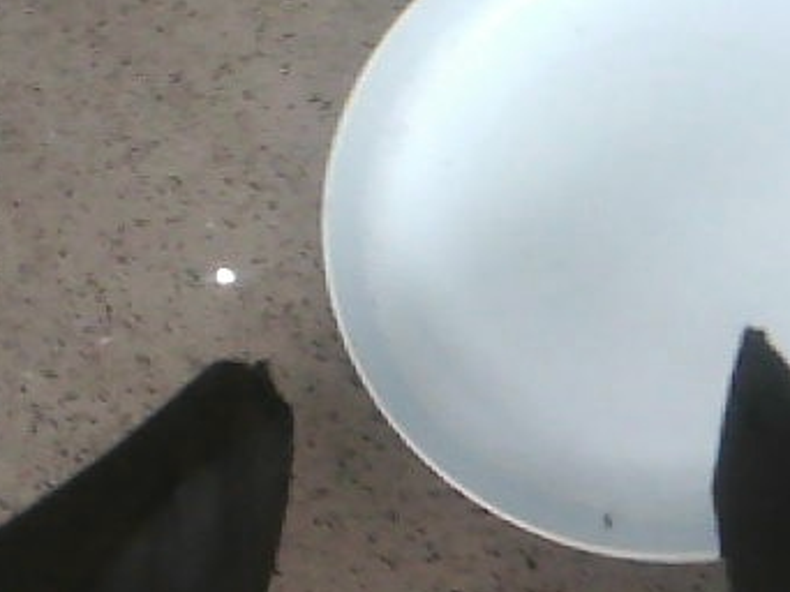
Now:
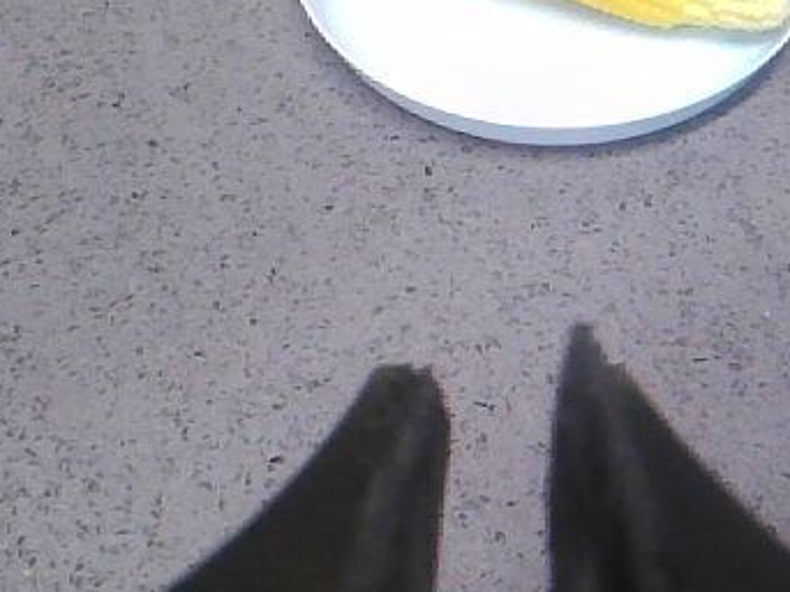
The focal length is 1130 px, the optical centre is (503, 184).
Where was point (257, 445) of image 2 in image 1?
out of view
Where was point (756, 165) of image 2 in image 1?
out of view
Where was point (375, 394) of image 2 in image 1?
on the gripper
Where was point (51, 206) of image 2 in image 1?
out of view
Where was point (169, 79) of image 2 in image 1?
hidden
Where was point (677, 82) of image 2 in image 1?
out of view
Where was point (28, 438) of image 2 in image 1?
out of view
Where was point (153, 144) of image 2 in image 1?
hidden
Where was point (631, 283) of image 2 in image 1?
out of view
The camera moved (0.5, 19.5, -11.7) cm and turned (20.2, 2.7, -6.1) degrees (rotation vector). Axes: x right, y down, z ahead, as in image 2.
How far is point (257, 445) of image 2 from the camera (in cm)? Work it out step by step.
Match in image 1: out of view, so can't triangulate
Estimated depth ≈ 29.8 cm
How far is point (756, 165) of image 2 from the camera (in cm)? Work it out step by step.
Match in image 1: out of view, so can't triangulate
Estimated depth ≈ 35.2 cm
